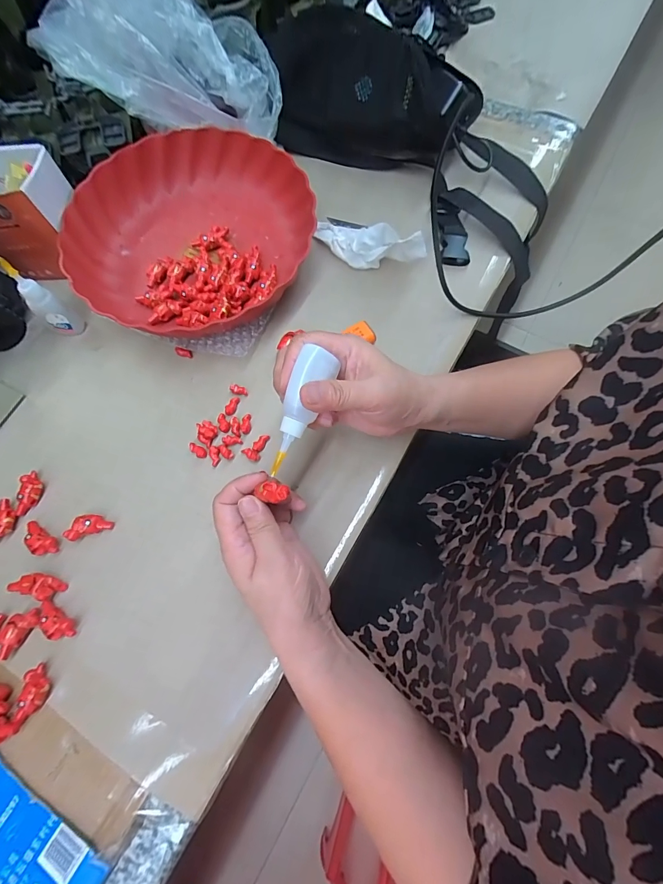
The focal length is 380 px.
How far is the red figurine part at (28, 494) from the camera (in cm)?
33.1
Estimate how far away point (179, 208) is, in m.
0.366
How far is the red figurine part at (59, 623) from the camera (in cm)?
29.5
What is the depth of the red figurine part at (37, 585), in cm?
30.4
